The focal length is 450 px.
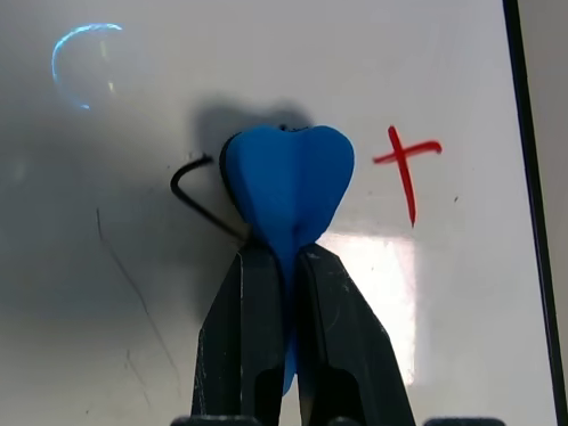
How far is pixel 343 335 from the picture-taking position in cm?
8.5

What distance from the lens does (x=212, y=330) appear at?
0.291 feet

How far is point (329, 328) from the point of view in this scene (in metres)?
0.085

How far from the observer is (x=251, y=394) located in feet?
0.237

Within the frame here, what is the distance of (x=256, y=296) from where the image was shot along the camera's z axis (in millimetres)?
94

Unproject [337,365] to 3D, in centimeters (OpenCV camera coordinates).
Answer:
(0.9, 2.7, 7.8)

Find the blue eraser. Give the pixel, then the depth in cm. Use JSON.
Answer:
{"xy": [287, 172], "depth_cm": 11.9}

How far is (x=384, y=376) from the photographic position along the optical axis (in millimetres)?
79

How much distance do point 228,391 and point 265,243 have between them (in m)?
0.049

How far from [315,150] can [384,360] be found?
59 mm

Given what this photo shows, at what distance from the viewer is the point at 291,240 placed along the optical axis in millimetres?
118

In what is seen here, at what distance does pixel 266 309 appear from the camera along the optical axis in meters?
0.091

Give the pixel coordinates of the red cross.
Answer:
(400, 160)

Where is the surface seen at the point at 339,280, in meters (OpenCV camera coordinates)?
(0.012, 0.015, 0.100)
